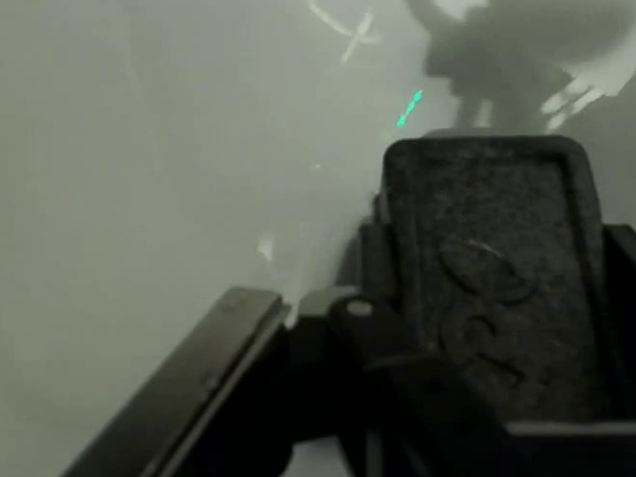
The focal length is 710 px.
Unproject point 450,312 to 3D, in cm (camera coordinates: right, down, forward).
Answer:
(2.8, 1.5, 14.6)

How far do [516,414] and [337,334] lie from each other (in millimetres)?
44

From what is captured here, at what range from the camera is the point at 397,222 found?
15.5 centimetres

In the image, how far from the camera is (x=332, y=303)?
0.415 ft

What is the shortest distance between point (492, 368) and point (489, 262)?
0.02 m

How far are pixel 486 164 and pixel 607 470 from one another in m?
0.09

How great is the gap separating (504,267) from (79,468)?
3.72 inches

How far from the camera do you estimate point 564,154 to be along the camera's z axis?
163 millimetres

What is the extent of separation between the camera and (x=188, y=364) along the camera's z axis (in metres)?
0.11

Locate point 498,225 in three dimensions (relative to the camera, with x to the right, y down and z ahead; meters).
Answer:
(0.040, -0.003, 0.156)

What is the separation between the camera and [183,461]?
8.9 cm

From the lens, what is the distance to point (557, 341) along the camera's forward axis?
0.14 metres

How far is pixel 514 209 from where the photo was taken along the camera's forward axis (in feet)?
0.52

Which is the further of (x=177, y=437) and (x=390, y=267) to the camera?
(x=390, y=267)

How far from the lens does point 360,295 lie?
0.417 ft

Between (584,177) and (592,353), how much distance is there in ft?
0.14

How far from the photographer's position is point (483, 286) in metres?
0.15

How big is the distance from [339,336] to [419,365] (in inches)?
0.80

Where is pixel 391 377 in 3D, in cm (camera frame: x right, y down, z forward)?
(1.0, 1.9, 9.8)
